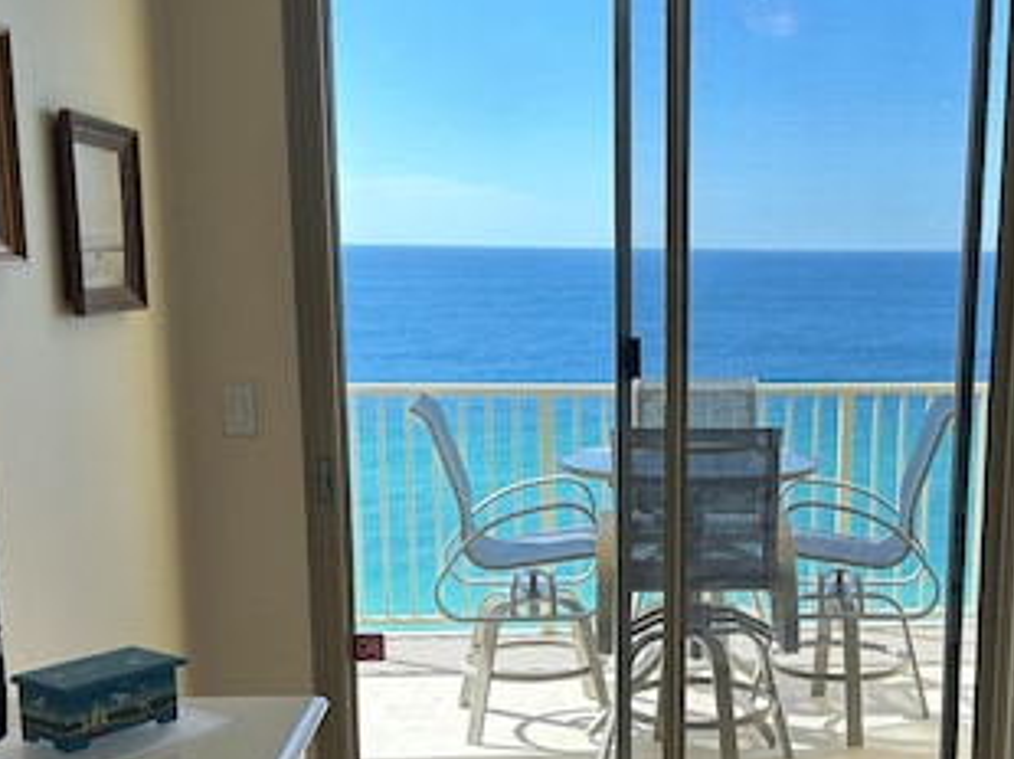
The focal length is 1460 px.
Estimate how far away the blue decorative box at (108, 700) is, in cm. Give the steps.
Edges: (17, 702), (186, 661)
Actual size ≈ 20.9 cm
Size in pixels = √((186 - 17)² + (702 - 661)²) = 174 px
Distance from the camera = focal length × actual size / size in pixels = 1460 × 20.9 / 174 = 175.4 cm
